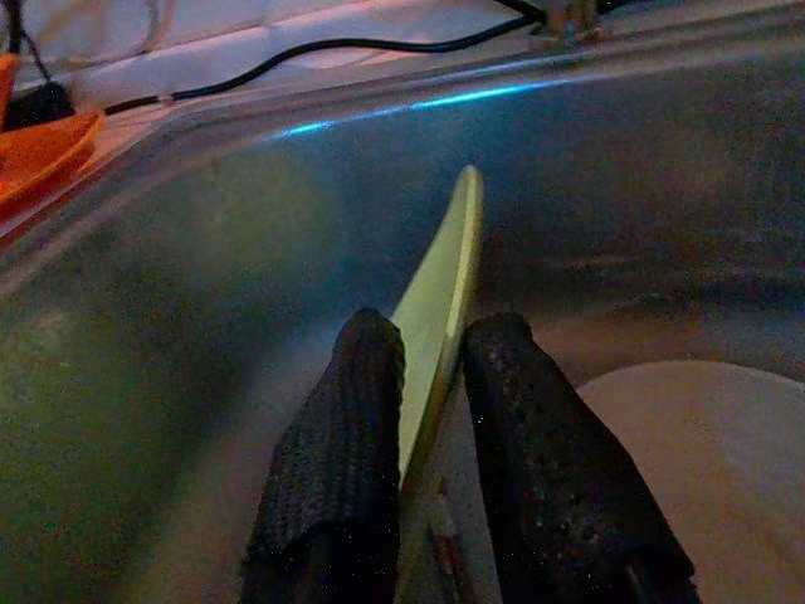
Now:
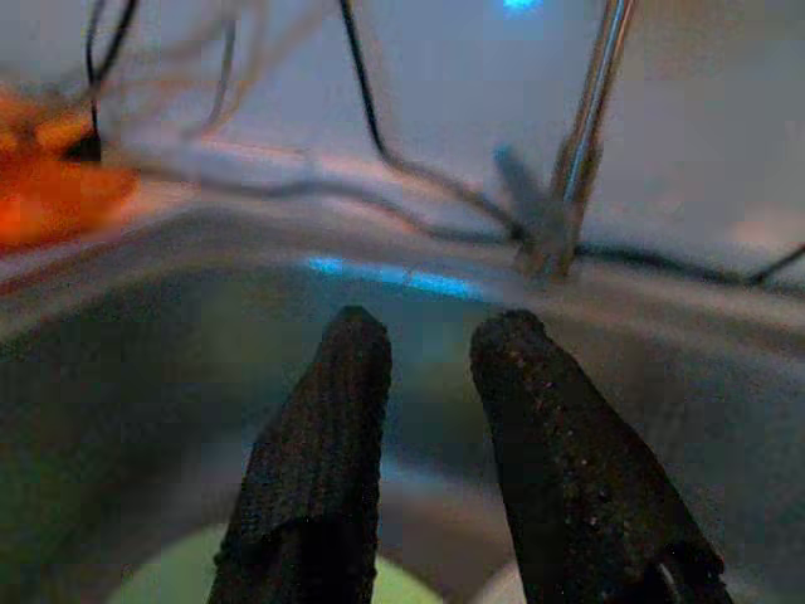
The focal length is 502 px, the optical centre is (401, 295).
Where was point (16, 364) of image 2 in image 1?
[34, 307]
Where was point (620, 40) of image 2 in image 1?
out of view
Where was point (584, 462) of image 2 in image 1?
on the gripper
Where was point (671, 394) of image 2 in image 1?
[762, 130]
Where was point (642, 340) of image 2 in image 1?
[709, 74]
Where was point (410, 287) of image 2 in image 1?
[416, 112]
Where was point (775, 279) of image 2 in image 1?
out of view
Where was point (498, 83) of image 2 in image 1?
out of view
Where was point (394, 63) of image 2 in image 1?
out of view
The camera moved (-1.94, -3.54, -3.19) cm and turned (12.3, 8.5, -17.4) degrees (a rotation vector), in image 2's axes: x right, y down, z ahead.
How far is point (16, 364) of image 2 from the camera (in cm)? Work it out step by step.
In image 1: (34, 307)
Lens distortion: small
Without the rotation = (34, 307) rotated by (-12.3, -8.5, 17.4) degrees = (-98, 284)
Parallax in x = -98 - 16 = -114 px
Pixels from centre = -98 - 401 = -499 px
Depth = (focal length × move right - pixels from centre × move ahead) / parallax = (502 × (-1.94) - (-499) × (-3.19)) / (-114) = (-973.88 - 1591.81) / (-114) = -2565.69 / (-114) = 22.5 cm
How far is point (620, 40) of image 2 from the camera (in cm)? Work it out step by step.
In image 1: out of view, so can't triangulate
Depth by eye ≈ 28.7 cm
